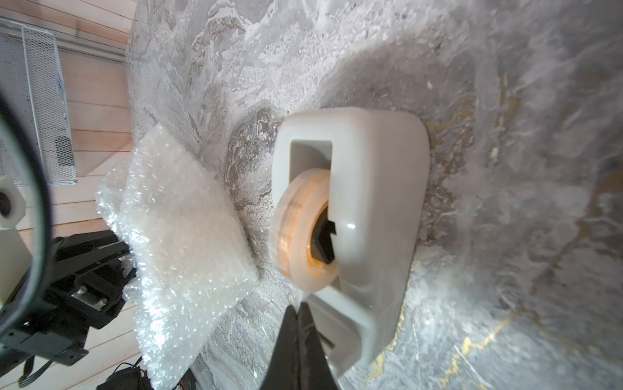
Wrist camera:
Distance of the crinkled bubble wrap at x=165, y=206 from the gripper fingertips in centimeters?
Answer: 14.1 centimetres from the fingertips.
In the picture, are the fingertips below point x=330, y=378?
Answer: No.
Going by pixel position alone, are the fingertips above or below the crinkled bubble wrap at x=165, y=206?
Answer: In the photo, the fingertips are below the crinkled bubble wrap at x=165, y=206.
